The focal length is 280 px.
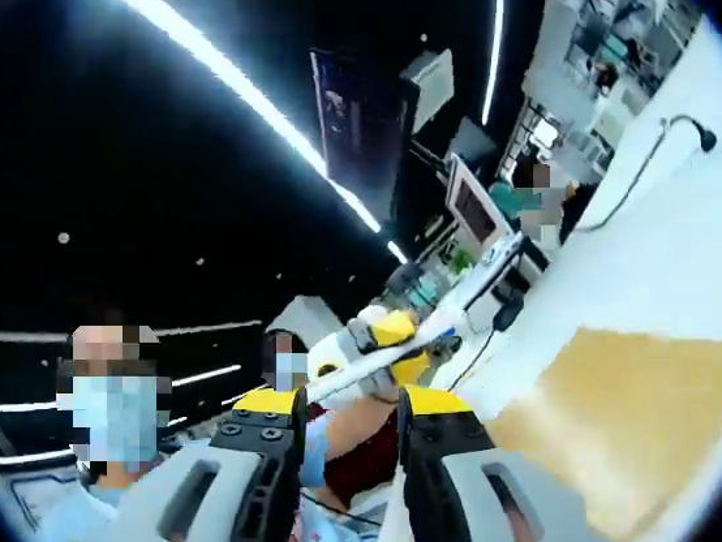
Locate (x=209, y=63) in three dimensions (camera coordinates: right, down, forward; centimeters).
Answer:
(-88.1, -121.0, 107.7)

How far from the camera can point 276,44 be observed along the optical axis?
5.040 ft

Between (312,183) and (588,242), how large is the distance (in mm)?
3085

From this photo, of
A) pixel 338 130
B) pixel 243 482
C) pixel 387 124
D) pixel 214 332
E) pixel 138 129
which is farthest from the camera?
pixel 214 332

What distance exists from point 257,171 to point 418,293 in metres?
2.950

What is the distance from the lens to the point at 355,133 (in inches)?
28.72

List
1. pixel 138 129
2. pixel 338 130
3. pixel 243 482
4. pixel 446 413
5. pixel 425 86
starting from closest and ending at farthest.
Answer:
pixel 243 482
pixel 446 413
pixel 338 130
pixel 138 129
pixel 425 86

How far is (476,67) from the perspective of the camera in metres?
3.137

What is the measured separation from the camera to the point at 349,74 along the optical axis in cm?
55.5

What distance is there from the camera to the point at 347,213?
13.646 ft

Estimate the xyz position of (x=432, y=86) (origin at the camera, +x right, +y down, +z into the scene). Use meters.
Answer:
(0.861, -2.180, 2.663)

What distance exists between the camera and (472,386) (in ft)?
1.215

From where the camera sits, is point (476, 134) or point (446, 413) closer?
point (446, 413)

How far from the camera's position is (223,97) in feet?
5.243

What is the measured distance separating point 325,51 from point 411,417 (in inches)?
29.93

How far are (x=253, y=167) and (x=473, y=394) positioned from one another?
8.584 ft

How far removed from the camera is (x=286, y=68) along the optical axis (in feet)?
5.819

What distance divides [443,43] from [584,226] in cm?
341.5

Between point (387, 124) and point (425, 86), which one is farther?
point (425, 86)

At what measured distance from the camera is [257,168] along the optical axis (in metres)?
2.410

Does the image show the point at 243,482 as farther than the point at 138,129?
No

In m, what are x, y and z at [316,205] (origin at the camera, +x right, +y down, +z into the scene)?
(-0.586, -0.859, 3.498)

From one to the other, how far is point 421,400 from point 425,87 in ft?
11.185
